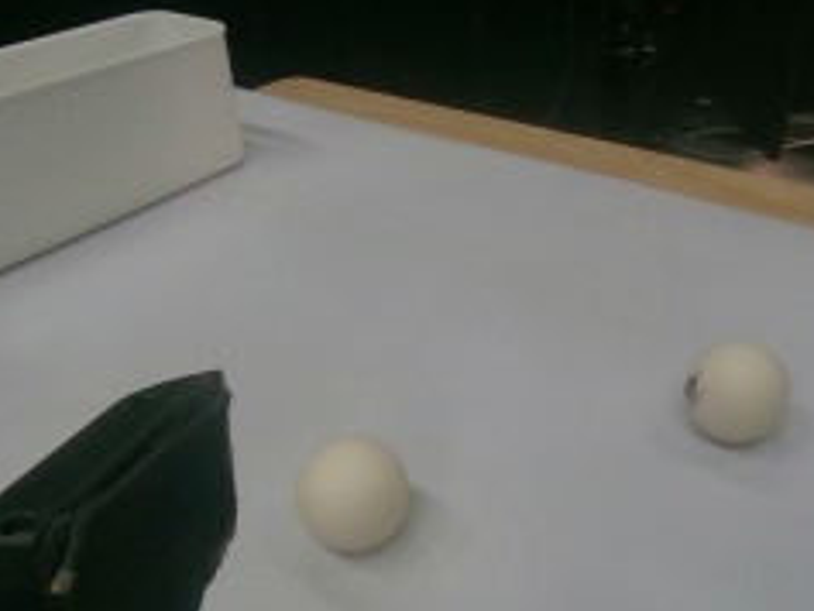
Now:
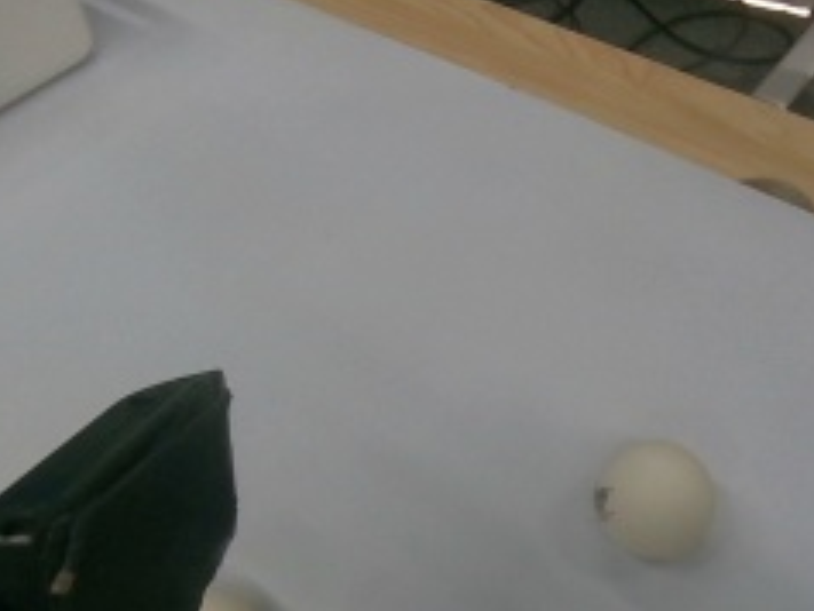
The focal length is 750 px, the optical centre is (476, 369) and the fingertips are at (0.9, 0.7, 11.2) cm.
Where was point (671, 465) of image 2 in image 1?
[751, 358]
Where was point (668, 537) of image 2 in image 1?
[746, 421]
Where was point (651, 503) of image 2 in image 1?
[733, 388]
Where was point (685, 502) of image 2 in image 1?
[762, 388]
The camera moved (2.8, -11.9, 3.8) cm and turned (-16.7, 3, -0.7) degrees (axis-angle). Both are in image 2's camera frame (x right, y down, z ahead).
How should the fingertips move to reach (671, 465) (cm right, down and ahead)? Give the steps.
Same point in image 1: (751, 358)
Lens distortion: small
With the camera's turn undone = (751, 358) rotated by (16.7, -3, 0.7) degrees = (720, 138)
Shift in y = 138 - 465 = -327 px
Pixels from centre = 138 - 369 = -231 px
Depth = (focal length * move down - pixels from centre * move ahead) / shift = (750 * (-11.9) - (-231) * 3.8) / (-327) = (-8925 - (-877.8)) / (-327) = -8047.2 / (-327) = 24.6 cm
Right of the camera = (x - centre x) * depth / focal length = (671 - 476) * 24.6 / 750 = 6.4 cm
Down from the camera = (y - centre y) * depth / focal length = (465 - 369) * 24.6 / 750 = 3.1 cm
From the fingertips = (right, down, depth) - fingertips = (6.4, 3.1, 24.6) - (0.9, 0.7, 11.2) = (5.5, 2.4, 13.4) cm
Between the fingers? no
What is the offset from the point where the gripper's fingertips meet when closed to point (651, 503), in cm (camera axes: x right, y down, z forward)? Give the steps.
Same point in image 1: (733, 388)
Lens distortion: small
With the camera's turn undone = (733, 388) rotated by (16.7, -3, 0.7) degrees = (699, 169)
Shift in y = 169 - 503 = -334 px
Pixels from centre = 169 - 369 = -200 px
Depth = (focal length * move down - pixels from centre * move ahead) / shift = (750 * (-11.9) - (-200) * 3.8) / (-334) = (-8925 - (-760)) / (-334) = -8165 / (-334) = 24.4 cm
Right of the camera = (x - centre x) * depth / focal length = (651 - 476) * 24.4 / 750 = 5.7 cm
Down from the camera = (y - centre y) * depth / focal length = (503 - 369) * 24.4 / 750 = 4.4 cm
From the fingertips = (right, down, depth) - fingertips = (5.7, 4.4, 24.4) - (0.9, 0.7, 11.2) = (4.8, 3.7, 13.2) cm
Between the fingers? no
